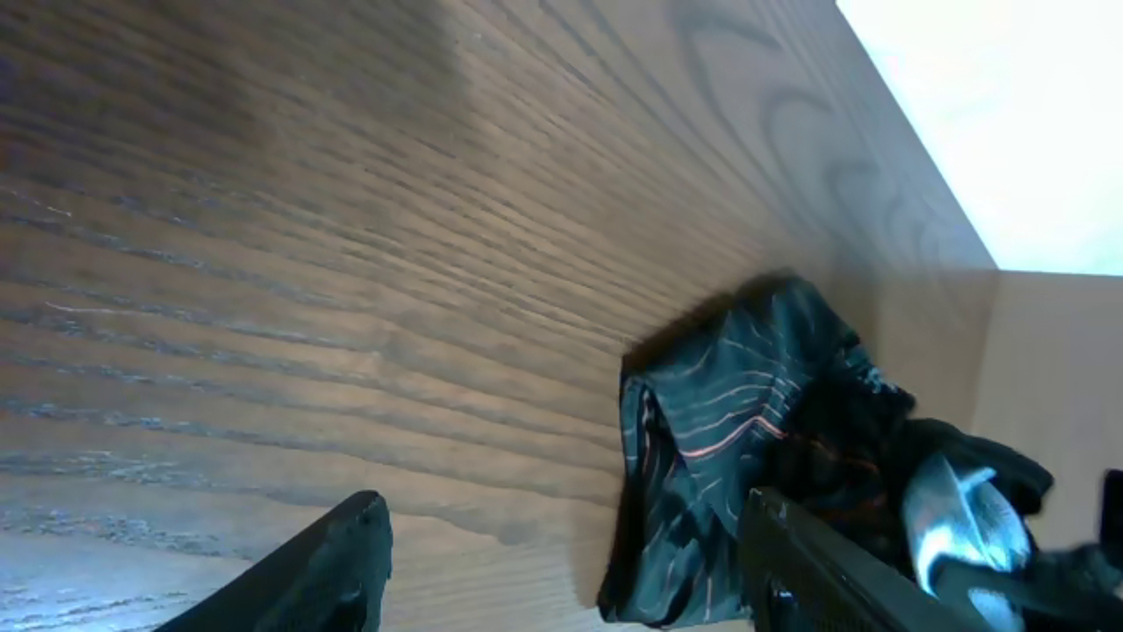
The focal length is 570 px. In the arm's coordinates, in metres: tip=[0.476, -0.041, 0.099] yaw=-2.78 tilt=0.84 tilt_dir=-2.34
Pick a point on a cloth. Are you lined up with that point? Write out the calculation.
Cloth: at (765, 406)
Spot straight below the gripper: (308, 393)
Error right in the image ≈ 0.250 m
Error up in the image ≈ -0.051 m
Image right, in the arm's axes = (cos(yaw), sin(yaw)) = (cos(-2.78), sin(-2.78)) = (-0.935, -0.354)
Image up, in the arm's axes = (-sin(yaw), cos(yaw)) = (0.354, -0.935)
Move = error right × image right + error up × image up = 0.250 × (-0.935, -0.354) + (-0.051) × (0.354, -0.935) = (-0.252, -0.041) m
Goal = tip + move = (0.476, -0.041) + (-0.252, -0.041) = (0.224, -0.082) m
Length of the move = √((-0.252)² + (-0.041)²) = 0.255 m
Lined up (within 0.02 m)? 0.255 ≥ 0.02, so no
